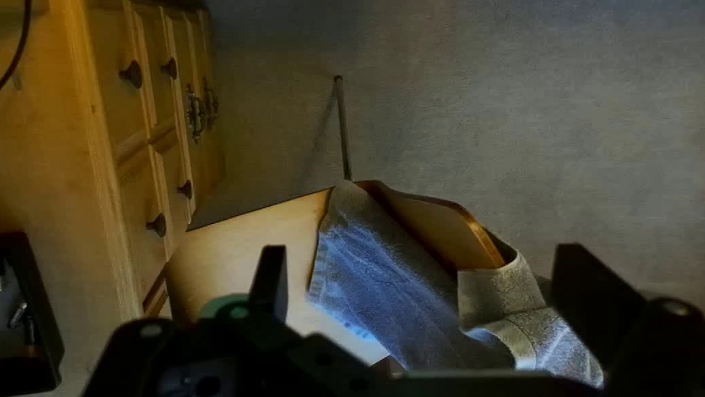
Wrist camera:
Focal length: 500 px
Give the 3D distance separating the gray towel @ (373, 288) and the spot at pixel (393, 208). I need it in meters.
About 0.174 meters
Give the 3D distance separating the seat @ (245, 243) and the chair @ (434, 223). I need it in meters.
About 0.422 meters
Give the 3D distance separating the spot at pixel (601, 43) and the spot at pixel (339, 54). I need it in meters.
About 0.620 meters
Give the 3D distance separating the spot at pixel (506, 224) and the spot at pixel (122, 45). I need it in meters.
About 1.040 meters
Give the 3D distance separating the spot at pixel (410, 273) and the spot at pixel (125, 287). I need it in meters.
About 0.356 meters
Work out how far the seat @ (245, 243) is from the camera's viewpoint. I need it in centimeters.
About 89.1 centimeters
